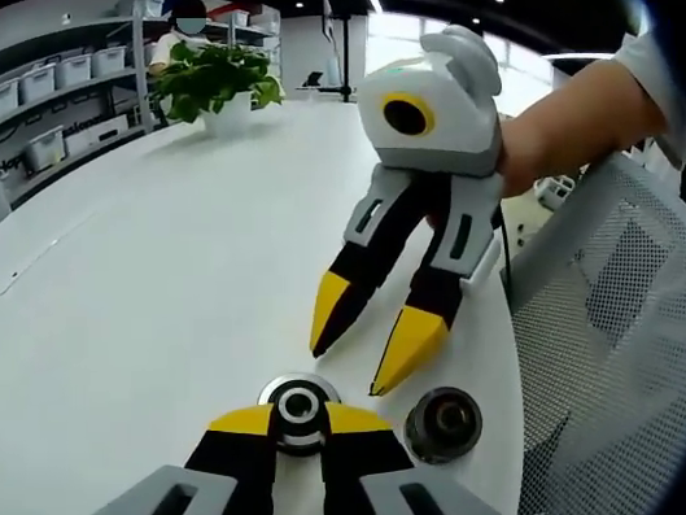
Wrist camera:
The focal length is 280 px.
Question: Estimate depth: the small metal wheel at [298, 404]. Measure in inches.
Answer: About 4.7 in from the camera.

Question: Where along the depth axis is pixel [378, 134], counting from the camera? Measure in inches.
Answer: Close to 5.7 in.

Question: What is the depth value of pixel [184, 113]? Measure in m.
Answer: Close to 0.572 m.

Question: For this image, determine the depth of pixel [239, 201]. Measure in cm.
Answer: Maybe 32.8 cm.

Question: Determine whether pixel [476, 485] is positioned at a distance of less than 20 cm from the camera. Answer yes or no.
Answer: Yes.

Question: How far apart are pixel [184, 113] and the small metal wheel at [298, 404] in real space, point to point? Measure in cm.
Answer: My estimate is 75.6 cm.

